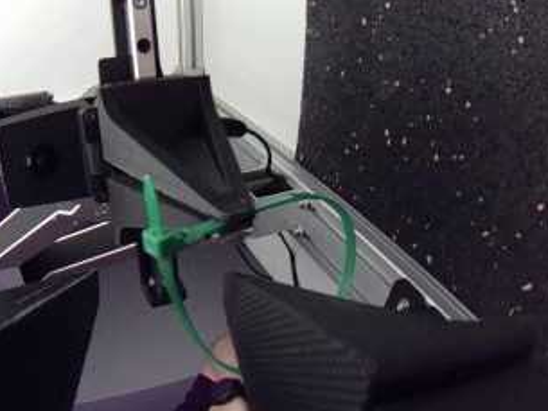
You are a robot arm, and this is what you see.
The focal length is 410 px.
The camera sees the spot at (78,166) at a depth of 180 mm.
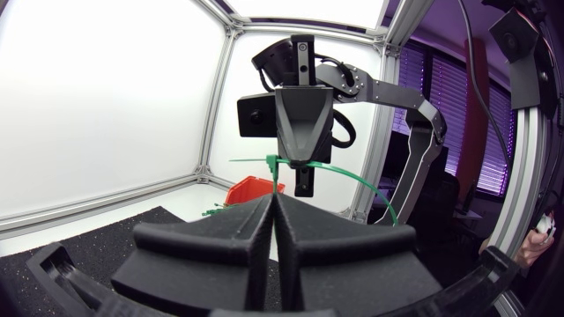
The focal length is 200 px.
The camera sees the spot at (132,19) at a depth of 389 mm.
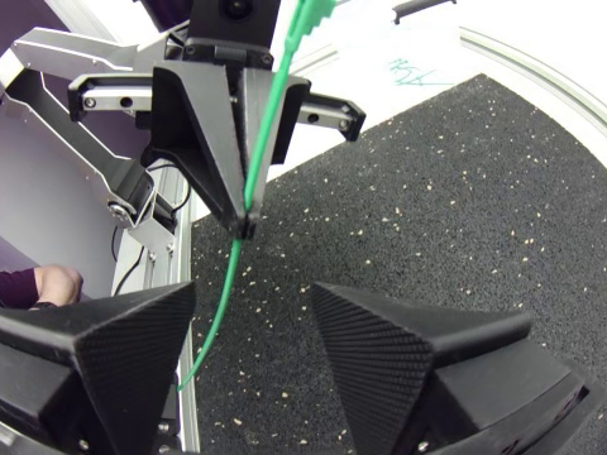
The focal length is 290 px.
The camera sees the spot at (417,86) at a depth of 444 mm.
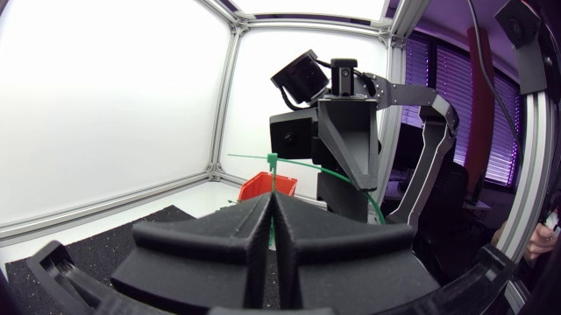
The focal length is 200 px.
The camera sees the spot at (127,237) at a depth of 337 mm.
